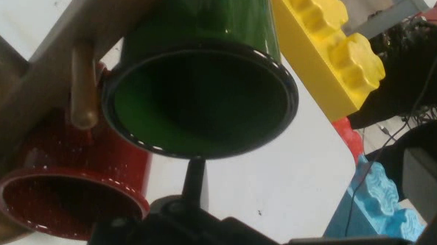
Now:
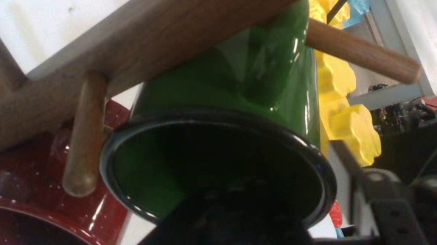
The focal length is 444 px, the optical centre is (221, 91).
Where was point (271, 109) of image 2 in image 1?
[226, 31]
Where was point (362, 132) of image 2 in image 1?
[362, 59]
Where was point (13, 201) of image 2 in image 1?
[45, 167]
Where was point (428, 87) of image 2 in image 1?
[421, 1]
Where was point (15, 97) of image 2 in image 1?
[23, 81]
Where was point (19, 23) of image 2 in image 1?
[12, 26]
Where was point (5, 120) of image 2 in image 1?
[21, 104]
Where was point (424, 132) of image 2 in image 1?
[424, 45]
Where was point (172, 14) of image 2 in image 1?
out of view
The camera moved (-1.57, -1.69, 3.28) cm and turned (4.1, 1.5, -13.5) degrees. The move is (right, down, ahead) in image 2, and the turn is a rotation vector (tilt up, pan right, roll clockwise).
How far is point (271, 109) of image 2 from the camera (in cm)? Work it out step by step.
Same point in image 1: (226, 31)
Lens distortion: small
Without the rotation = (226, 31) rotated by (-4.1, -1.5, 13.5) degrees = (225, 64)
Disparity in x = 225 - 271 = -46 px
Pixels from centre = 225 - 221 = 4 px
Depth = (focal length * move right - pixels from centre * move ahead) / disparity = (444 * (-1.57) - 4 * 3.28) / (-46) = (-697.08 - 13.12) / (-46) = -710.2 / (-46) = 15.4 cm
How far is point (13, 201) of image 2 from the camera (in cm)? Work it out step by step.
Same point in image 1: (45, 167)
Lens distortion: small
Without the rotation = (45, 167) rotated by (-4.1, -1.5, 13.5) degrees = (12, 155)
Disparity in y = 155 - 201 = -46 px
Pixels from centre = 155 - 91 = 64 px
Depth = (focal length * move down - pixels from centre * move ahead) / disparity = (444 * (-1.69) - 64 * 3.28) / (-46) = (-750.36 - 209.92) / (-46) = -960.28 / (-46) = 20.9 cm
